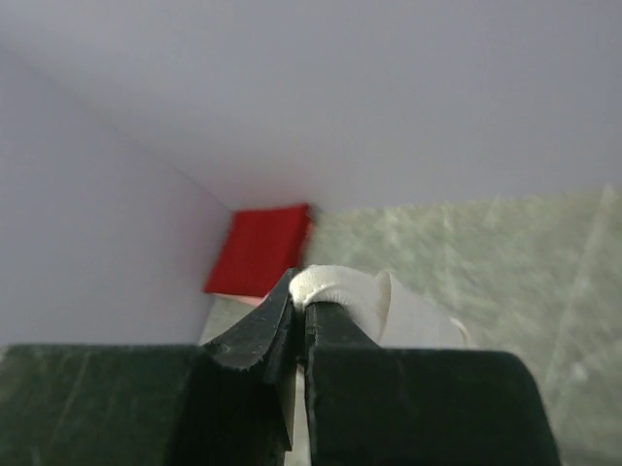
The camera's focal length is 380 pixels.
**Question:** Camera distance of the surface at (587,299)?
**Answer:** roughly 0.498 metres

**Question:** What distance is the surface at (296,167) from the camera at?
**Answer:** roughly 0.752 metres

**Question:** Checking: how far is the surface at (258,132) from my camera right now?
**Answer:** roughly 0.689 metres

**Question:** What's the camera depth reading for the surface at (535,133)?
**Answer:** roughly 0.512 metres

